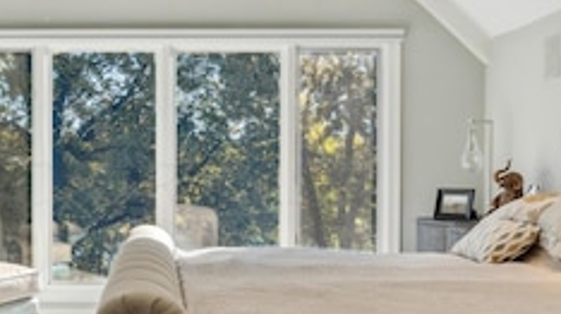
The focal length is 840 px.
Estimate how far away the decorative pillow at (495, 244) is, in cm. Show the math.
Opposite edges: (454, 244), (537, 244)
Actual span ~ 33.7 cm
Apparent span = 537 - 454 = 83 px
Distance from the camera = focal length * actual span / apparent span = 840 * 33.7 / 83 = 341.1 cm
